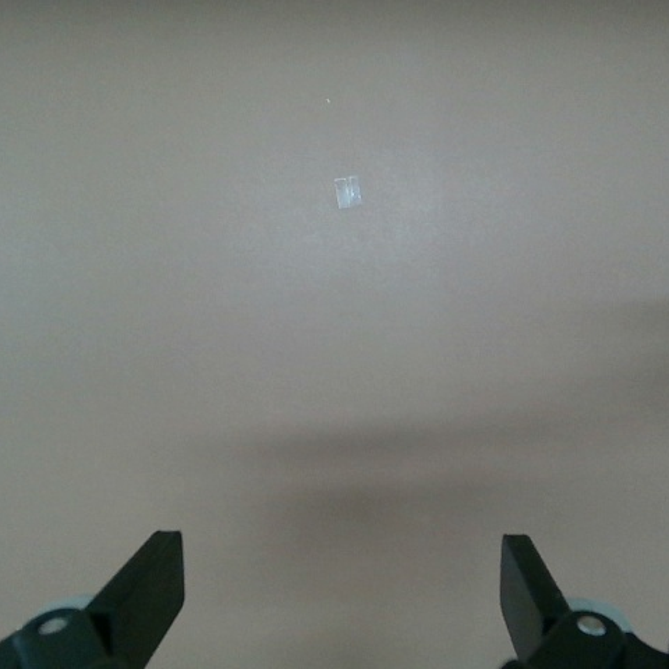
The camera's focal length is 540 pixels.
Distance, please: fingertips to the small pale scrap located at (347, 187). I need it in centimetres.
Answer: 43.2
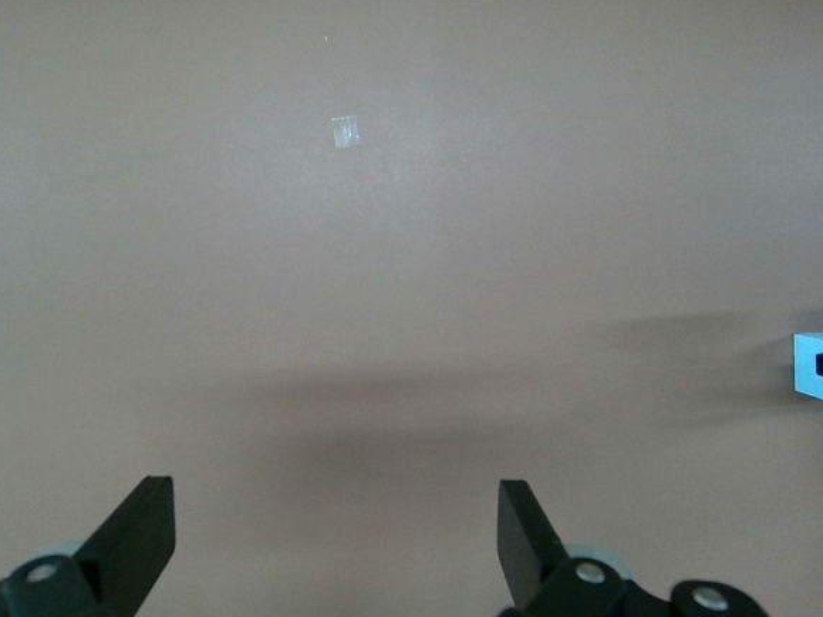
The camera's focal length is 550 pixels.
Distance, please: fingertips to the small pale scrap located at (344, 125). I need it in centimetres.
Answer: 43.3
